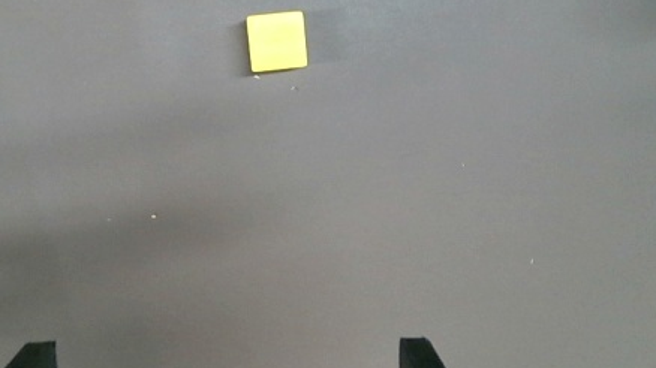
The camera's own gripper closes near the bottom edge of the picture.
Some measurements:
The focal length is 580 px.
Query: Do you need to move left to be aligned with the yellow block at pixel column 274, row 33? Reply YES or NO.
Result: NO
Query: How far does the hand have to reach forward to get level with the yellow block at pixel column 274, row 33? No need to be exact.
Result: About 36 cm
